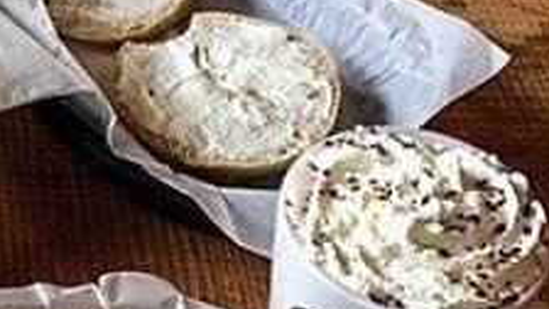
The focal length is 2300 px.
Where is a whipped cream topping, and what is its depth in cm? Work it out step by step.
Pixel: (417, 221)
Endpoints: (287, 185), (547, 261)
Apparent size = sqrt((547 - 287)^2 + (261 - 185)^2) = 271 px
Actual size: about 9.0 cm
Distance = focal length * actual size / apparent size = 2300 * 9.0 / 271 = 76.4 cm
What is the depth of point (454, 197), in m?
0.767
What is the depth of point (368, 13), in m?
0.924
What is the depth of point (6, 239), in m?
0.845
